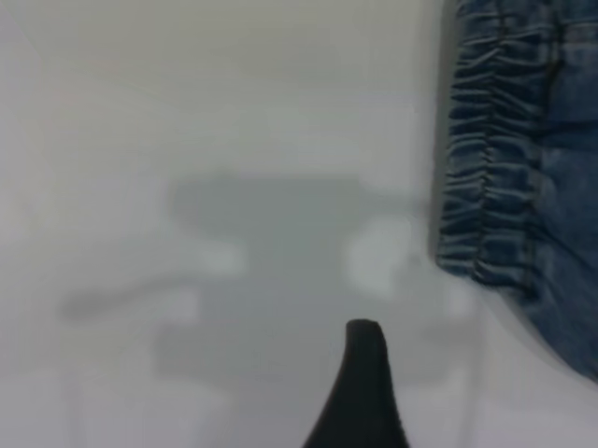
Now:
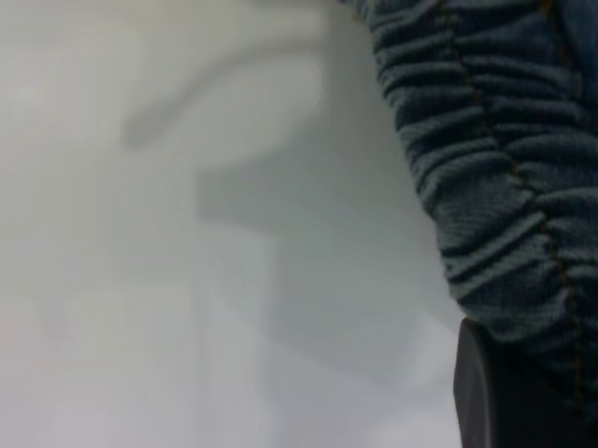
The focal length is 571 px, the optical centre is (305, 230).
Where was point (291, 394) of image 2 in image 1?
[398, 178]
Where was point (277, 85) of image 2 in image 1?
out of view
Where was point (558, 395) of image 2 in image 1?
on the gripper
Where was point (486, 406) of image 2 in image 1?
on the gripper
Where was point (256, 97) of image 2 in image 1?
out of view
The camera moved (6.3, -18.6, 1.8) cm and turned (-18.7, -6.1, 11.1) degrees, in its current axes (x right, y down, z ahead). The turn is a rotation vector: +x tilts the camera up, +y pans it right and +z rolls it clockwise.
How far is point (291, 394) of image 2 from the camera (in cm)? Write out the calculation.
In image 1: (398, 178)
Lens distortion: small
Corrected for the turn = (398, 178) rotated by (18.7, 6.1, -11.1) degrees = (441, -52)
Parallax in y = -52 - 394 = -446 px
Pixels from centre = -52 - 230 = -282 px
Depth = (focal length · move down - pixels from centre · move ahead) / parallax = (571 · (-18.6) - (-282) · 1.8) / (-446) = (-10620.6 - (-507.6)) / (-446) = -10113 / (-446) = 22.7 cm
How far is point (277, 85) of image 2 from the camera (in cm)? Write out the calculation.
In image 1: out of view, so can't triangulate
Estimated depth ≈ 20.2 cm
